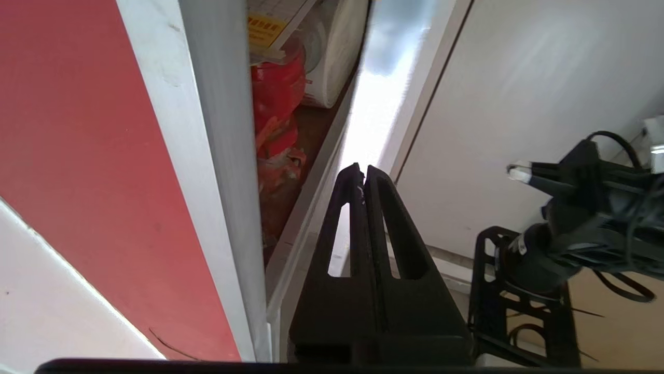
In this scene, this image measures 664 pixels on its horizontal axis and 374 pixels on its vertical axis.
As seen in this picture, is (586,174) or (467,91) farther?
(467,91)

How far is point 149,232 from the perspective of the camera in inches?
8.94

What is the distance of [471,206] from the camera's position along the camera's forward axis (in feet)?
3.586

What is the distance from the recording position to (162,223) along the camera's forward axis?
21.4 centimetres

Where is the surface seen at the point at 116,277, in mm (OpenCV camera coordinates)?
(-197, 81, 308)

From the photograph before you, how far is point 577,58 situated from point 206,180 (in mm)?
891

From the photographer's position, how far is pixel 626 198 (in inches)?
14.14

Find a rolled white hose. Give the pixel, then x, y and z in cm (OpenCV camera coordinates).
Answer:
(336, 52), at (0.9, -22.1, 54.3)

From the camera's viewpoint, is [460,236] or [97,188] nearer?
[97,188]

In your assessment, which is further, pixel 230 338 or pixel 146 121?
pixel 230 338

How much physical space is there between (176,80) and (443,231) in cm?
119.0

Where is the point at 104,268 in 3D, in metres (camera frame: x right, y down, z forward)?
(-0.204, 0.071, 0.301)

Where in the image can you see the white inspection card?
[269, 23]

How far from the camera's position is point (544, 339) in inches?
19.14

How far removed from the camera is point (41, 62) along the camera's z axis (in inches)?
5.65

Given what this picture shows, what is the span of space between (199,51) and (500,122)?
2.886ft

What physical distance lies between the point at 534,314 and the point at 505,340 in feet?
0.229

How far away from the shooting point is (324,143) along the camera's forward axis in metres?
0.571

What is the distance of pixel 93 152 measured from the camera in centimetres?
18.0
